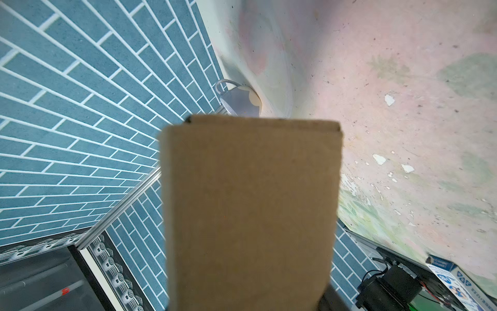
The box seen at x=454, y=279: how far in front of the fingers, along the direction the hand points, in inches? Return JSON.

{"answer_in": 4.0}

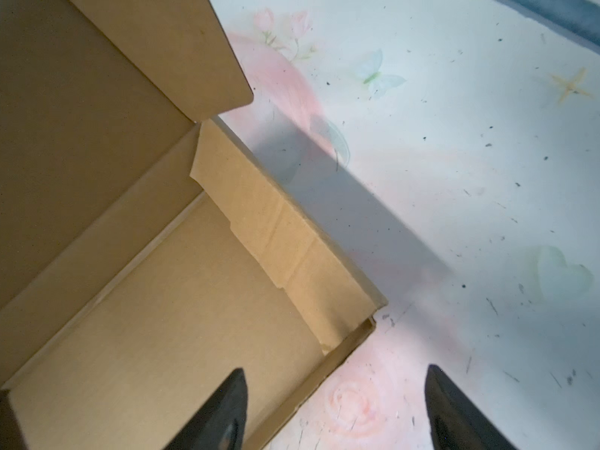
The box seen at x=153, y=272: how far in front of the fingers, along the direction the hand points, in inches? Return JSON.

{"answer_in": 4.3}

